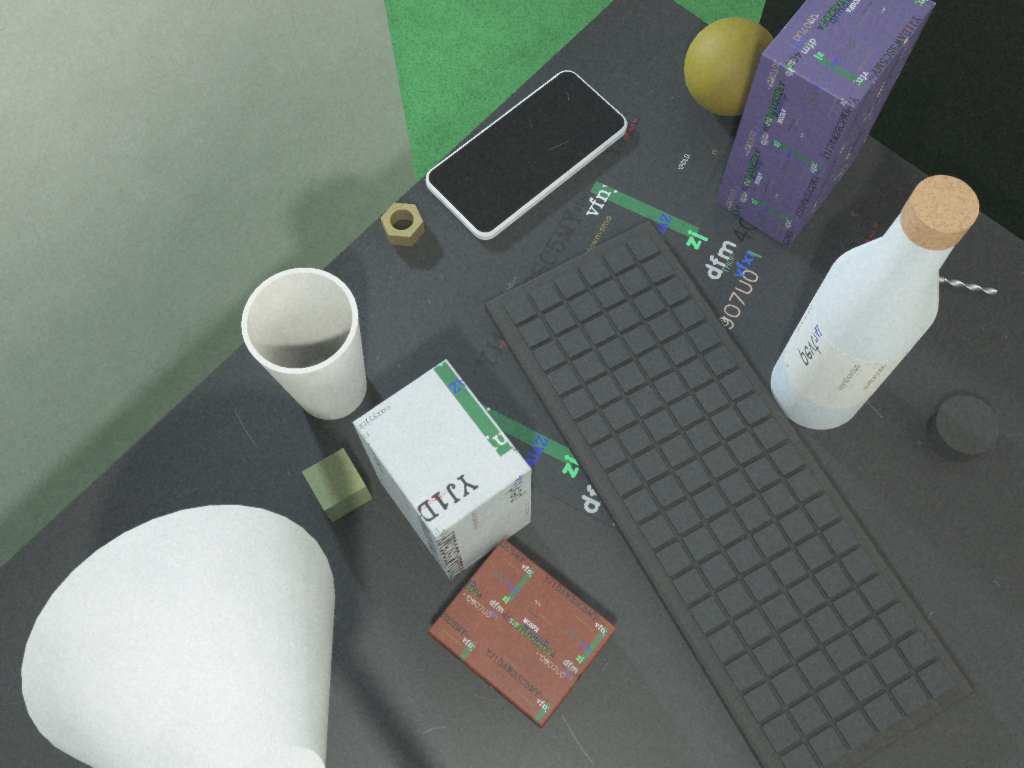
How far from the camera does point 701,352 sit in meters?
0.693

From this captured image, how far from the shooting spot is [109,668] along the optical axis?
15.10 inches

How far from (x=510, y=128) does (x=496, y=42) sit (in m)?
0.985

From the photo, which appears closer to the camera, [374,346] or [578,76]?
[374,346]

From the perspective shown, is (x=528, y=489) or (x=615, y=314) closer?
(x=528, y=489)

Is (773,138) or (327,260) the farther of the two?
(327,260)

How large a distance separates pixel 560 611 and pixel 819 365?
0.206 m

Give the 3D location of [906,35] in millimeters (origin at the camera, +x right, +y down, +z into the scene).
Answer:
(223, -197, 603)

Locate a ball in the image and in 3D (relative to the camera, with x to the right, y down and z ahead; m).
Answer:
(725,64), at (0.144, -0.216, 0.721)

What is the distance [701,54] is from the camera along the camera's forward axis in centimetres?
73.0

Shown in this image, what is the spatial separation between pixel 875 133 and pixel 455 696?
2.717 ft

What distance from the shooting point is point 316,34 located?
1137mm

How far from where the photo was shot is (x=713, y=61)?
72.4 cm

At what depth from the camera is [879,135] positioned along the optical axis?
116.7cm

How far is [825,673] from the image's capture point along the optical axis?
2.024 ft

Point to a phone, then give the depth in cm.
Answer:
[526,154], 75.7 cm

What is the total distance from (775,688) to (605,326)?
246 millimetres

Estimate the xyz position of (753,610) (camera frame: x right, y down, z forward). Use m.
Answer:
(0.143, 0.134, 0.631)

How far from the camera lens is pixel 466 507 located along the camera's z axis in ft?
1.811
